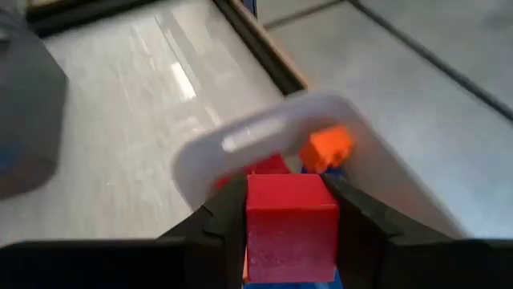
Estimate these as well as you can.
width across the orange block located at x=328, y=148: 4.3 cm.
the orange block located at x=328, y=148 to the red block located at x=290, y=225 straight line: 13.0 cm.
